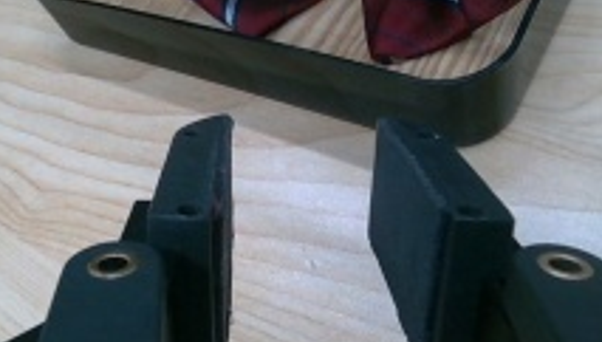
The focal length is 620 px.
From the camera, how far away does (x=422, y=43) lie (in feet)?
0.617

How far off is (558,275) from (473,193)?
0.015m

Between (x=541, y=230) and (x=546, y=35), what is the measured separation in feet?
0.202

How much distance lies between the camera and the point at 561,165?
6.68 inches

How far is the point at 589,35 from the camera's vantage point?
19.0 centimetres

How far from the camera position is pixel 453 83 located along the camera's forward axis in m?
0.155

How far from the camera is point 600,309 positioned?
6.5 cm

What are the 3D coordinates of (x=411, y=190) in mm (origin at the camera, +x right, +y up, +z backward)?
(15, -3, -89)

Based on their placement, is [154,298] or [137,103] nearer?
[154,298]

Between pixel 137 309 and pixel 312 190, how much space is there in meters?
0.126

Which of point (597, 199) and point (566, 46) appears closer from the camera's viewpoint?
point (597, 199)

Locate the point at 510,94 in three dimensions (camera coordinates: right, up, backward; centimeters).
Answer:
(5.6, 2.1, -16.8)

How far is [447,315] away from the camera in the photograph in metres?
0.080

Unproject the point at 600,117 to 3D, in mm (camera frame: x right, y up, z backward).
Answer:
(82, 15, -174)

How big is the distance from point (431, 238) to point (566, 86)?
0.123m

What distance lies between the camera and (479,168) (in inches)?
6.89

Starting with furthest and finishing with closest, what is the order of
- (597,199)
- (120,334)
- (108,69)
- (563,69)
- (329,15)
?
(108,69), (329,15), (563,69), (597,199), (120,334)

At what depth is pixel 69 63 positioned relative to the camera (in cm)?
25.4

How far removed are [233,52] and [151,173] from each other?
50mm

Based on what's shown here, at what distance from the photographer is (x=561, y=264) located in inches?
2.91

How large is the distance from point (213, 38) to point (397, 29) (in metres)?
0.058

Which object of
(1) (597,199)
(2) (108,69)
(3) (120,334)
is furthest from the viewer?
(2) (108,69)

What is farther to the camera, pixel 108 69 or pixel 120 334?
pixel 108 69
